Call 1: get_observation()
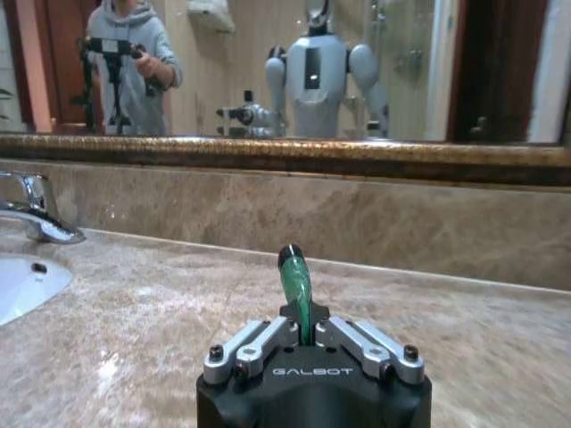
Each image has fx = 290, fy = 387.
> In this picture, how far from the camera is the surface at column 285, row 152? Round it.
56 centimetres
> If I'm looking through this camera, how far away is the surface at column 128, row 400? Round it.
29 centimetres
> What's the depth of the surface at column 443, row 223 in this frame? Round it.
51 centimetres
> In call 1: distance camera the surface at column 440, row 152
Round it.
48 centimetres
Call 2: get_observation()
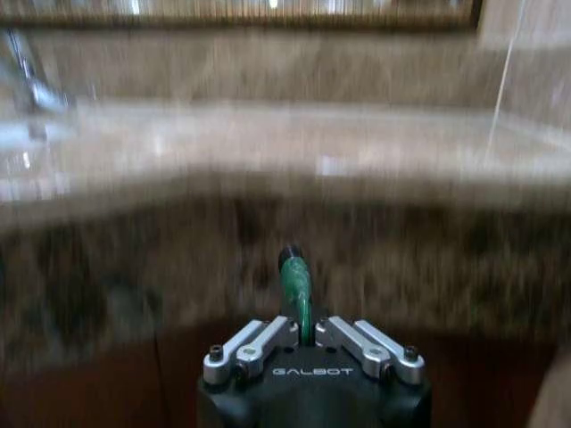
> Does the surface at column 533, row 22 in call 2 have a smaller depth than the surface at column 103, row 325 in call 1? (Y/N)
N
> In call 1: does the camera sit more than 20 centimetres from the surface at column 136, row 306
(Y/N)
Y
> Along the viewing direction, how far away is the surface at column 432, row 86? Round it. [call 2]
69 centimetres
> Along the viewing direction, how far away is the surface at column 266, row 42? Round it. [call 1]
256 centimetres
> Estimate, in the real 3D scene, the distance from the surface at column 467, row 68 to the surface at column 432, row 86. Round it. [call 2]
8 centimetres
